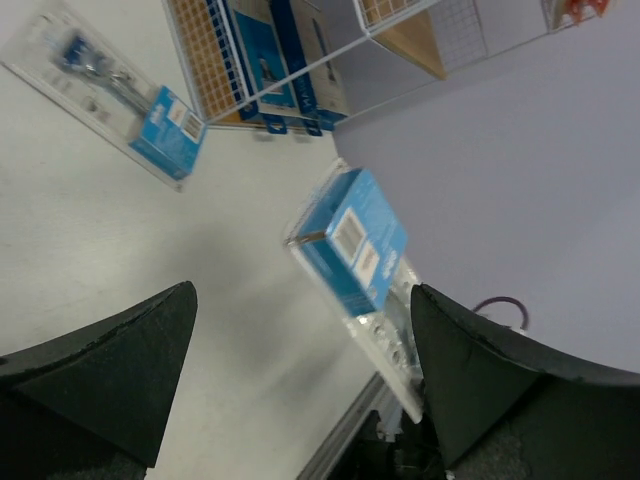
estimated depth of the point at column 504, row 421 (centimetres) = 7.6
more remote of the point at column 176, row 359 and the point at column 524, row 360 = point at column 176, row 359
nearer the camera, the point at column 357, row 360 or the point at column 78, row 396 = point at column 78, row 396
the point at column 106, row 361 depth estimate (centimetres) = 8.7
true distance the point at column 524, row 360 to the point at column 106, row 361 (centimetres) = 8.8
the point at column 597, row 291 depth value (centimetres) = 70.1
